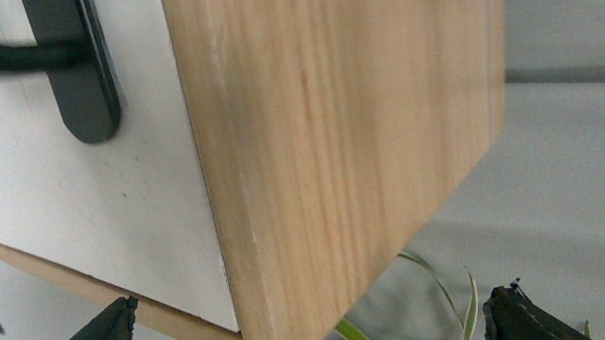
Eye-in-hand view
Operator: If this image were displayed mirrored, would the handle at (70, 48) show up on the right or left half?
A) left
B) right
Robot: B
Operator: Would a small rightward step of the gripper, as seen by the wrist camera, shrink its side-to-side gap to the handle?
A) no
B) yes
Robot: A
